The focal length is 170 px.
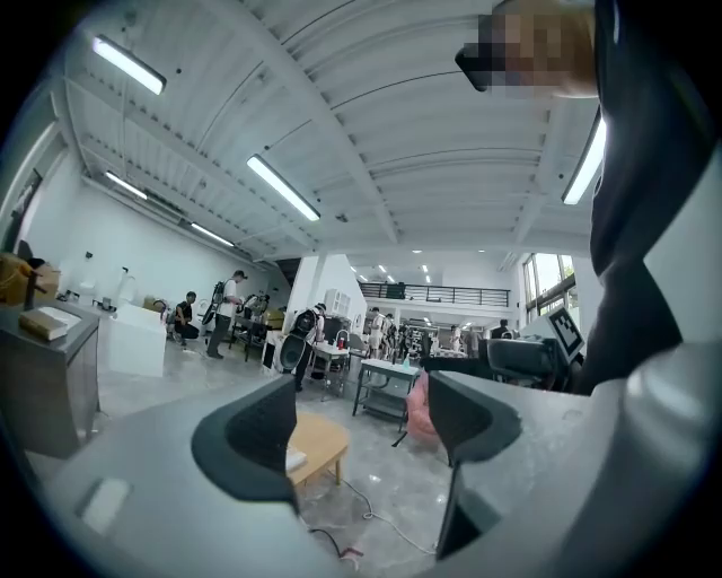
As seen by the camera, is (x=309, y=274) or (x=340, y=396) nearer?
(x=340, y=396)

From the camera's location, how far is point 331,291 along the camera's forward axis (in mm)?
4689

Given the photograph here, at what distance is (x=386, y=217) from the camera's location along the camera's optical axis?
225.1 centimetres

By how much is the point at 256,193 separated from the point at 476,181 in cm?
307.9

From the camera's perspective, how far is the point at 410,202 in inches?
80.35

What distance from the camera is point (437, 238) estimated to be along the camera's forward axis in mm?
2447

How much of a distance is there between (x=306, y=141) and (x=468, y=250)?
2.54 m

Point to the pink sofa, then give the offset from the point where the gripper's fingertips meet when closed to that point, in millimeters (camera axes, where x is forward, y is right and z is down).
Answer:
(417, 409), offset (1360, 540, 1138)

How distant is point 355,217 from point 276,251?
2.82 m

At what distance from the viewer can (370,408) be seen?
197.2cm

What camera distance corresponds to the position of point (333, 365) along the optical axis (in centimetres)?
287.5

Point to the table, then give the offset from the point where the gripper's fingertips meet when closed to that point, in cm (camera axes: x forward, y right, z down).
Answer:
(319, 444), offset (64.4, -25.6, 81.5)

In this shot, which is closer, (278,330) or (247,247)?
(278,330)

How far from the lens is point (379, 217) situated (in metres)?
2.20

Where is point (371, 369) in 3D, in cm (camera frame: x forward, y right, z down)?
(203.7, 10.3, 99.6)

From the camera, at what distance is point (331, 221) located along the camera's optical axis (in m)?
2.81

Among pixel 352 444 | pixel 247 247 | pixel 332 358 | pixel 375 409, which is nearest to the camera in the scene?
pixel 352 444

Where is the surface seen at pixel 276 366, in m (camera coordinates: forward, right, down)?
(2.496, -1.429, 1.242)

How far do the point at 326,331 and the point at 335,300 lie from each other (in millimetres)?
1624
